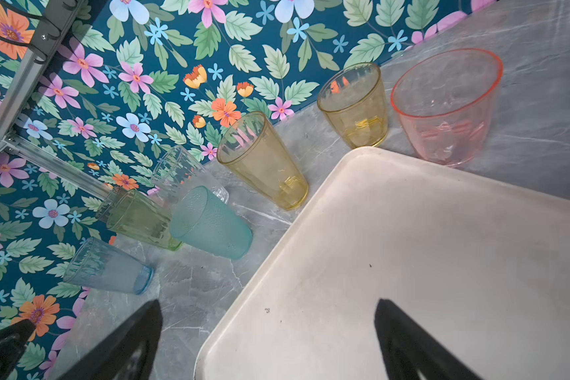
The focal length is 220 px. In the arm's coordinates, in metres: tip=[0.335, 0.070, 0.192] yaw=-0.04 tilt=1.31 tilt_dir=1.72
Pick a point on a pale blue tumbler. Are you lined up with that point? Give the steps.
Pale blue tumbler: pixel (207, 225)
Going straight down, the gripper lands at: (383, 367)
Error right in the picture ≈ -0.150 m
Error up in the picture ≈ 0.146 m
Picture right, in the arm's axes = (cos(yaw), sin(yaw)) = (cos(-0.04), sin(-0.04)) = (0.999, -0.040)
Picture up, in the arm's axes = (-sin(yaw), cos(yaw)) = (0.040, 0.999)
Move = error right × picture right + error up × picture up = -0.150 × (0.999, -0.040) + 0.146 × (0.040, 0.999) = (-0.144, 0.152) m
New position = tip + move = (0.335, 0.070) + (-0.144, 0.152) = (0.191, 0.222) m
Length of the move = √((-0.144)² + 0.152²) = 0.209 m
Lined up (within 0.02 m)? 0.209 ≥ 0.02, so no
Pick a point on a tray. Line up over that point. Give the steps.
Tray: pixel (409, 231)
Going straight down, the gripper lands at: (383, 367)
Error right in the picture ≈ 0.068 m
Error up in the picture ≈ 0.105 m
Picture right, in the arm's axes = (cos(yaw), sin(yaw)) = (cos(-0.04), sin(-0.04)) = (0.999, -0.040)
Picture up, in the arm's axes = (-sin(yaw), cos(yaw)) = (0.040, 0.999)
Move = error right × picture right + error up × picture up = 0.068 × (0.999, -0.040) + 0.105 × (0.040, 0.999) = (0.072, 0.102) m
New position = tip + move = (0.335, 0.070) + (0.072, 0.102) = (0.407, 0.172) m
Length of the move = √(0.072² + 0.102²) = 0.125 m
Lined up before the move (within 0.02 m)? 0.125 ≥ 0.02, so no
